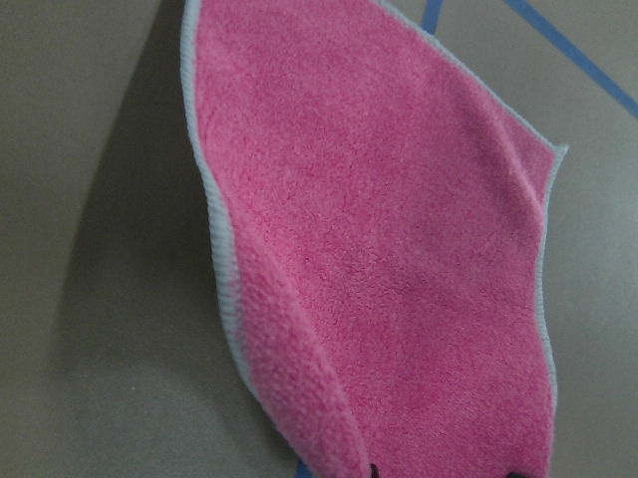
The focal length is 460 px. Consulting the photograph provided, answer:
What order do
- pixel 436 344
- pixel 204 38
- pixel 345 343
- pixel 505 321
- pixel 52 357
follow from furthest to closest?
pixel 505 321 > pixel 436 344 > pixel 345 343 > pixel 204 38 > pixel 52 357

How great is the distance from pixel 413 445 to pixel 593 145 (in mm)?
275

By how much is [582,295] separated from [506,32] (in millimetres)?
210

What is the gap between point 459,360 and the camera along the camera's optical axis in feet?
0.88

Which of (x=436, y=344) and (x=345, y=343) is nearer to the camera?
(x=345, y=343)

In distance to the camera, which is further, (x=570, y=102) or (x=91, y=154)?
(x=570, y=102)

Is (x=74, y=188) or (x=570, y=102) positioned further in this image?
(x=570, y=102)

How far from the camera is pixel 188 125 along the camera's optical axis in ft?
0.61

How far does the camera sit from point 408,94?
0.26 metres

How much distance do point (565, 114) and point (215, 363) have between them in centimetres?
30.3

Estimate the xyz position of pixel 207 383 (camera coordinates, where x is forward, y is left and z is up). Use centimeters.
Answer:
(20.4, 4.9, -6.3)

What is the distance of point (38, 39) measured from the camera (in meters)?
0.17

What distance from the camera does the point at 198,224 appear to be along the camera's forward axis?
19.9cm

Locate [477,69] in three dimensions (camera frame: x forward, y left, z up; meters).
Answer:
(0.285, -0.098, 0.106)

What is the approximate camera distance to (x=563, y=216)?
345 mm

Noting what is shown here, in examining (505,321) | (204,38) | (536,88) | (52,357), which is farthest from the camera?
(536,88)

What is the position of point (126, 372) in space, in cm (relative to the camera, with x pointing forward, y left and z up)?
(18.8, 7.8, -5.4)

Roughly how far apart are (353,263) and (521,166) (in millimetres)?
131

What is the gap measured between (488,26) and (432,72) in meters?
0.06

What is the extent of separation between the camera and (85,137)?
0.580ft

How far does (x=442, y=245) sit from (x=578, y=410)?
0.22 m

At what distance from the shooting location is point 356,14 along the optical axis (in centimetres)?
23.5

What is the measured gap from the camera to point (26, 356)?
6.72 inches
